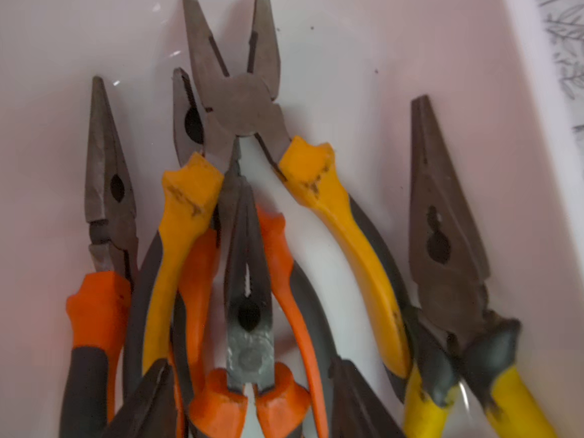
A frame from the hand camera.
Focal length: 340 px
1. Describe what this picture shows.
Several pairs of pliers with orange, yellow and black handles lie in a white container, with dark gripper fingertips at the bottom edge.
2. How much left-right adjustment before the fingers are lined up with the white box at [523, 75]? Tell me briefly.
Around 5.5 centimetres to the right.
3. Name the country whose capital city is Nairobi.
Nairobi is the capital of Kenya.
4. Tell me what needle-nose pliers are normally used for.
Gripping and bending small parts or wire
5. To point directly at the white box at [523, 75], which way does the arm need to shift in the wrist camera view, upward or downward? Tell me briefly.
Up from the camera's view.
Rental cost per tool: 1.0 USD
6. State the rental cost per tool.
1.0 USD
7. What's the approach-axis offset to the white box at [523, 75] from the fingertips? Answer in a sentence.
I'd say 1.1 centimetres.
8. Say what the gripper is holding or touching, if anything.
The dark fingertips at the bottom edge are around a pair of pliers with orange on its handles, though it isn't clear whether they are gripping it.
